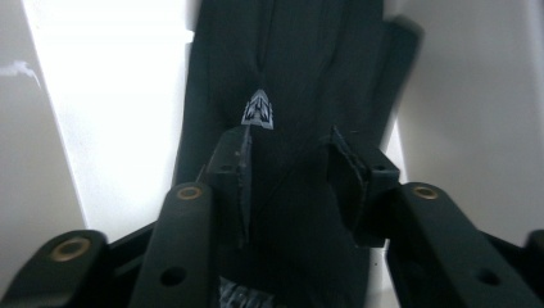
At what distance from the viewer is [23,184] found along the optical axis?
0.436ft

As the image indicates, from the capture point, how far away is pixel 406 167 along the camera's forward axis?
0.549ft

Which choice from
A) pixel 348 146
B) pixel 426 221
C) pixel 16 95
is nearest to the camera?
pixel 426 221

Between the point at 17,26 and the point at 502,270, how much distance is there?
197mm

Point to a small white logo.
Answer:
(257, 112)

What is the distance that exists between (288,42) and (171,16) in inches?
2.47

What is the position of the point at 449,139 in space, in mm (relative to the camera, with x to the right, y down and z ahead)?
(108, -9, 168)

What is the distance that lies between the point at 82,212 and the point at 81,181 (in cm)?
1.6

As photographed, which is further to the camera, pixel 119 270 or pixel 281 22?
pixel 281 22

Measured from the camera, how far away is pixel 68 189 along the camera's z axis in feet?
0.451

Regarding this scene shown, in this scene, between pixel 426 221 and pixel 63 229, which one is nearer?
pixel 426 221

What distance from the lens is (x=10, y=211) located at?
13.3cm

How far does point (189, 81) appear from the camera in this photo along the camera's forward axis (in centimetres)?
13.9

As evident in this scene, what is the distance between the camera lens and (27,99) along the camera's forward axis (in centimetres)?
13.1

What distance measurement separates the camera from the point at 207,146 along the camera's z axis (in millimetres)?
135

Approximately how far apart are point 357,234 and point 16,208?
15.7 cm

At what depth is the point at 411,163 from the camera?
0.549 ft

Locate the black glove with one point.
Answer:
[302,58]

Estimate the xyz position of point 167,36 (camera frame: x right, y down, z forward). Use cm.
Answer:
(-5.4, -6.1, 14.3)
